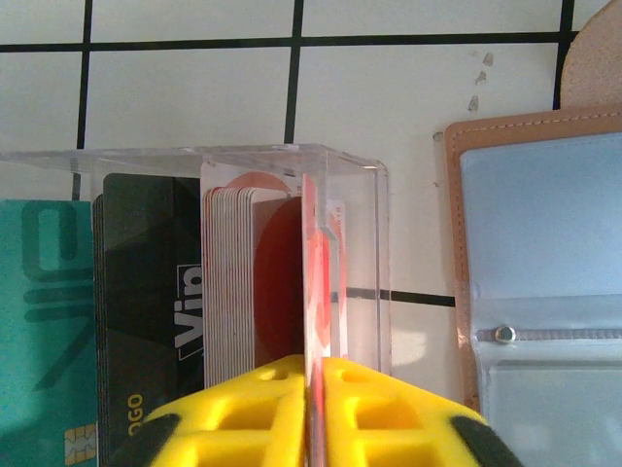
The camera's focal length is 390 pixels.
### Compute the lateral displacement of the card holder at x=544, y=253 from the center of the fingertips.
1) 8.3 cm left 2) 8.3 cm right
2) 8.3 cm right

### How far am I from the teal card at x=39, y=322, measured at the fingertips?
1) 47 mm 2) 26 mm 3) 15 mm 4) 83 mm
4) 83 mm

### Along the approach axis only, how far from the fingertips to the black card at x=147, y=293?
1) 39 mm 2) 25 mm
2) 25 mm

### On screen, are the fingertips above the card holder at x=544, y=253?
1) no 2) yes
1) no

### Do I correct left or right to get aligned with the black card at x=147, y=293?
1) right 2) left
2) left

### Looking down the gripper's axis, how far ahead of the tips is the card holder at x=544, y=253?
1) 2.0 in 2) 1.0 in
1) 2.0 in

